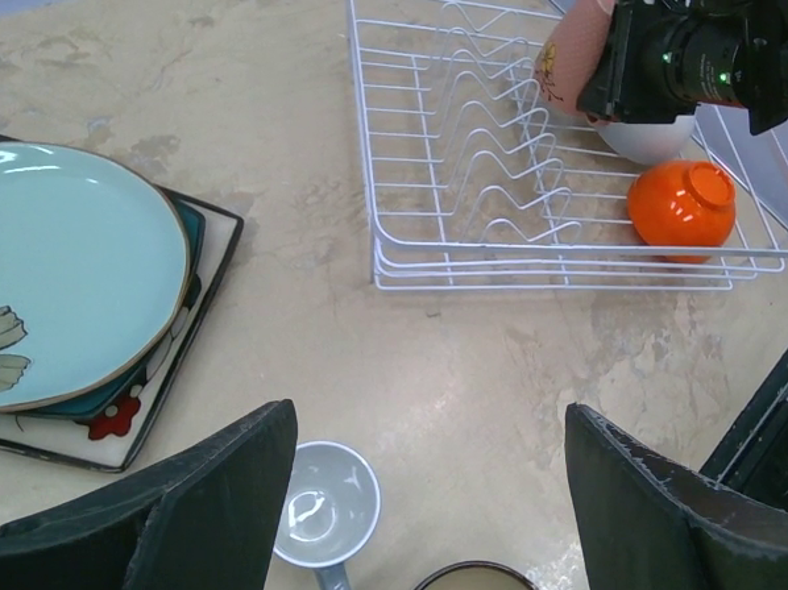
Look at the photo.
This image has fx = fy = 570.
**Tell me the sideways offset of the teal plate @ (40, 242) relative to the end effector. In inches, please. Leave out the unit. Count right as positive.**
-11

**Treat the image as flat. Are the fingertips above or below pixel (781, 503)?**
Above.

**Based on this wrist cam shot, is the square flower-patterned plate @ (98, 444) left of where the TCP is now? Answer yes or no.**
Yes.

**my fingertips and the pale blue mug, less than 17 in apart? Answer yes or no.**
Yes.

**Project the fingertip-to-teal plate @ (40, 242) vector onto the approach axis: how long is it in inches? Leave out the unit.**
8

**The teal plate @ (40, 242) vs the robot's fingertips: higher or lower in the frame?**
Higher.

